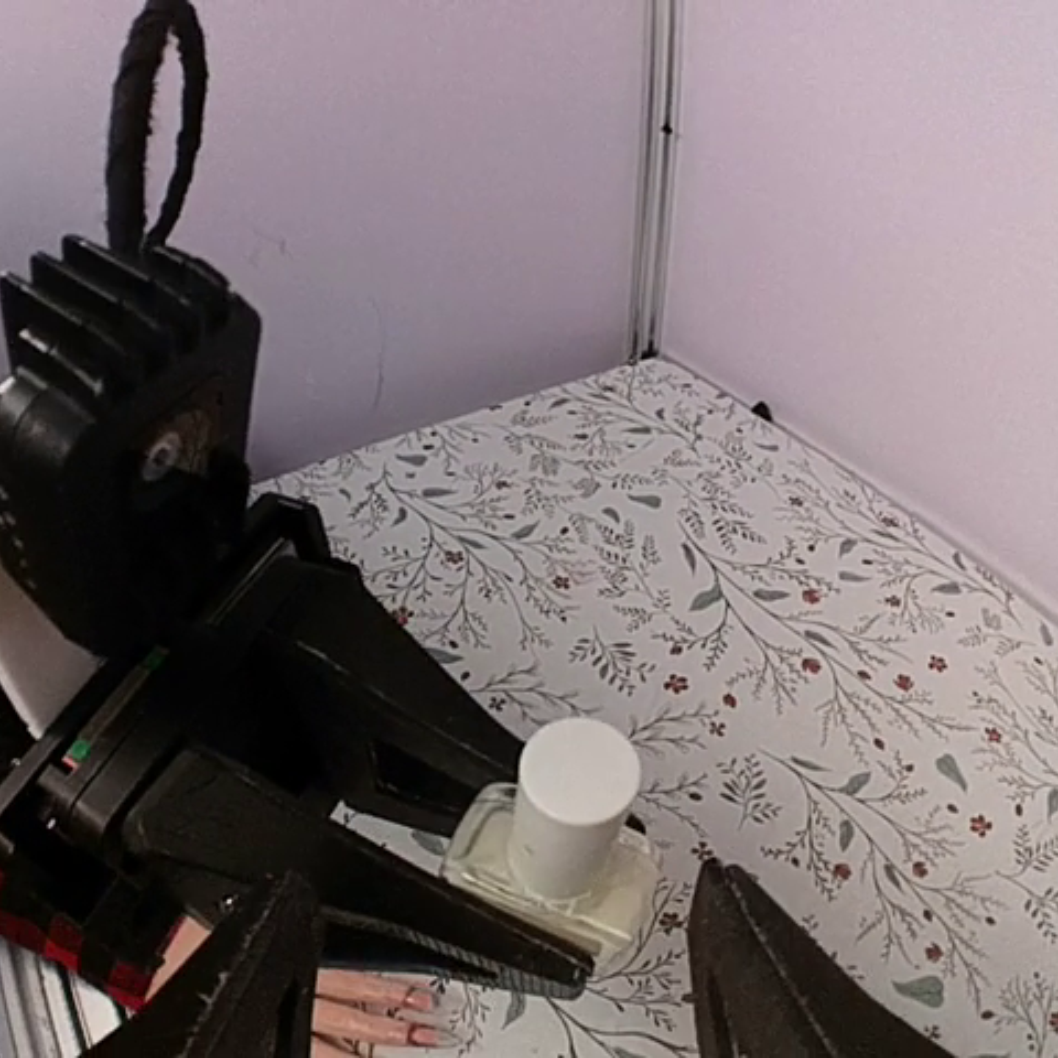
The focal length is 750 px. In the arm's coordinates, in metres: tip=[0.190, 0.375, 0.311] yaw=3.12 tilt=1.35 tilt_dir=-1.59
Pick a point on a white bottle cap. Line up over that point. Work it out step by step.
White bottle cap: pixel (578, 776)
Spot straight below the gripper: (502, 955)
Offset right in the image ≈ 0.010 m
Offset up in the image ≈ 0.010 m
Image right, in the arm's axes = (cos(yaw), sin(yaw)) = (cos(3.12), sin(3.12)) = (-1.000, 0.022)
Image up, in the arm's axes = (-sin(yaw), cos(yaw)) = (-0.022, -1.000)
Move = offset right × image right + offset up × image up = 0.010 × (-1.000, 0.022) + 0.010 × (-0.022, -1.000) = (-0.010, -0.010) m
Goal = tip + move = (0.190, 0.375) + (-0.010, -0.010) = (0.180, 0.365) m
Distance to move = √((-0.010)² + (-0.010)²) = 0.014 m
Already lined up (within 0.02 m)? 0.014 < 0.02, so yes
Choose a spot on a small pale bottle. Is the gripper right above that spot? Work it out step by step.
Small pale bottle: pixel (543, 847)
Spot straight below the gripper: (502, 955)
Offset right in the image ≈ 0.006 m
Offset up in the image ≈ 0.006 m
Image right, in the arm's axes = (cos(yaw), sin(yaw)) = (cos(3.12), sin(3.12)) = (-1.000, 0.022)
Image up, in the arm's axes = (-sin(yaw), cos(yaw)) = (-0.022, -1.000)
Move = offset right × image right + offset up × image up = 0.006 × (-1.000, 0.022) + 0.006 × (-0.022, -1.000) = (-0.006, -0.006) m
Goal = tip + move = (0.190, 0.375) + (-0.006, -0.006) = (0.184, 0.369) m
Distance to move = √((-0.006)² + (-0.006)²) = 0.008 m
Lined up (within 0.02 m)? 0.008 < 0.02, so yes
